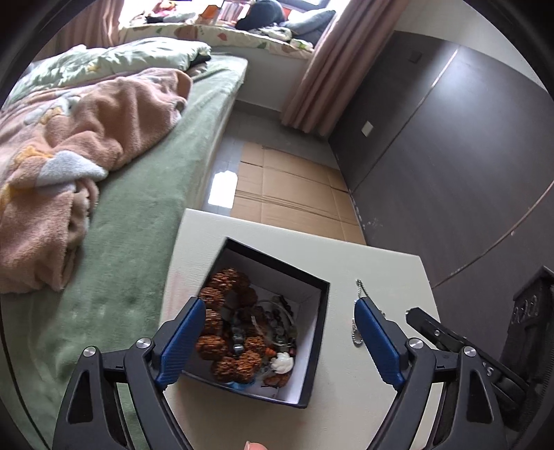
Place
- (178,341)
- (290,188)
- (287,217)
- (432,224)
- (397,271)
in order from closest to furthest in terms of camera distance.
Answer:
1. (178,341)
2. (397,271)
3. (432,224)
4. (287,217)
5. (290,188)

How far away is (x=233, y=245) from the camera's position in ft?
0.59

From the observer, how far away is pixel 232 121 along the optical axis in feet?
4.23

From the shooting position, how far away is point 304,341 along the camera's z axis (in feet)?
0.58

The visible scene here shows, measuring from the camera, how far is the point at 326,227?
3.294 feet

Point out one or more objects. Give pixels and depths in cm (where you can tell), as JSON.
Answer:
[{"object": "pale table", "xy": [381, 273], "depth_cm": 31.0}, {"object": "green sheet", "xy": [145, 207], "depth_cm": 22.5}, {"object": "dark wall panel", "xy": [450, 155], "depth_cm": 58.9}, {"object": "silver chain", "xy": [358, 341]}, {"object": "pink blanket", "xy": [69, 138]}]

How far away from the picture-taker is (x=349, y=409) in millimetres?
174

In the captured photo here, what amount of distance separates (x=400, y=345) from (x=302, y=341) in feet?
0.41

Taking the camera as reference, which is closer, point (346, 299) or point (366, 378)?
point (366, 378)

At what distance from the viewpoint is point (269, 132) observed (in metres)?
1.36

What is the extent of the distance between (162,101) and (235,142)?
93.3cm

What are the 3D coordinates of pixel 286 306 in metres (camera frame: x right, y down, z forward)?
(0.008, 0.070, 0.219)

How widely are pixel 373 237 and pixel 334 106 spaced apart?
101.1 cm

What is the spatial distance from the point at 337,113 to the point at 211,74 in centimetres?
106.9

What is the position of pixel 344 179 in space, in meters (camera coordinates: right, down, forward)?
(0.436, -0.412, 1.336)

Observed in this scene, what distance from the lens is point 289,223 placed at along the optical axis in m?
0.93

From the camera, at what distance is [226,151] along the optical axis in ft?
3.52

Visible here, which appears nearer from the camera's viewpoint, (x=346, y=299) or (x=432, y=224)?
(x=346, y=299)
